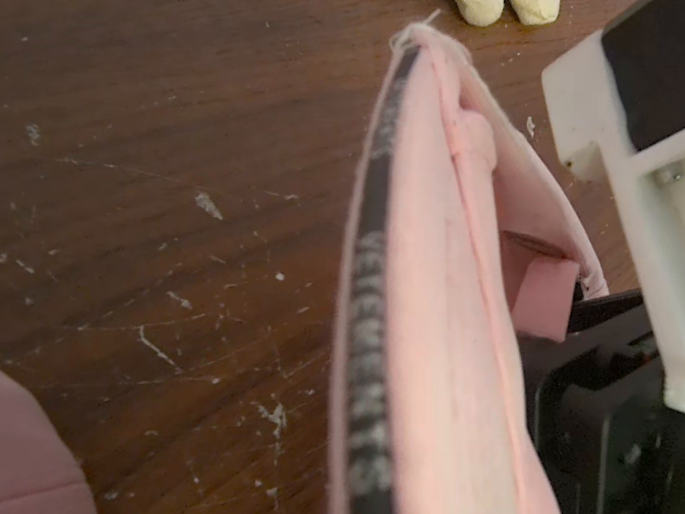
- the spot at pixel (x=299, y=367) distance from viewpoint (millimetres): 205
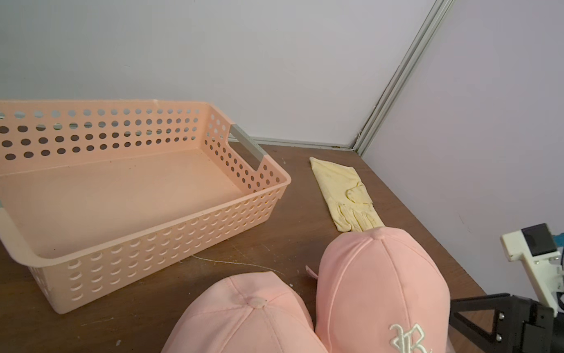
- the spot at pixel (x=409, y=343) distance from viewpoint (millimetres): 213
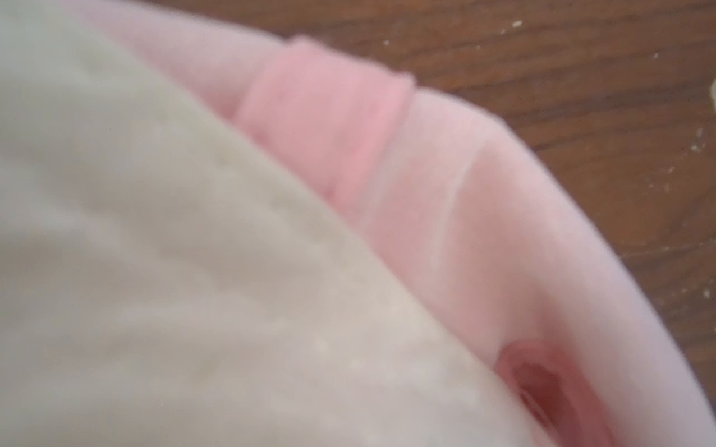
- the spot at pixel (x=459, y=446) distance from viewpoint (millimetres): 90
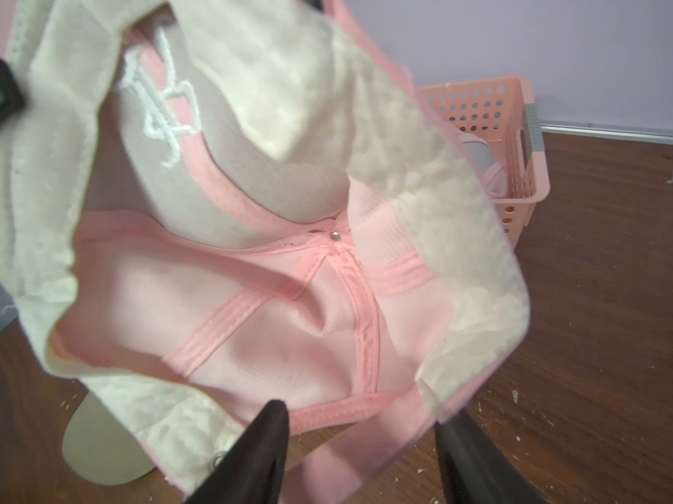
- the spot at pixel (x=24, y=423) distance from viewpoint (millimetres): 371
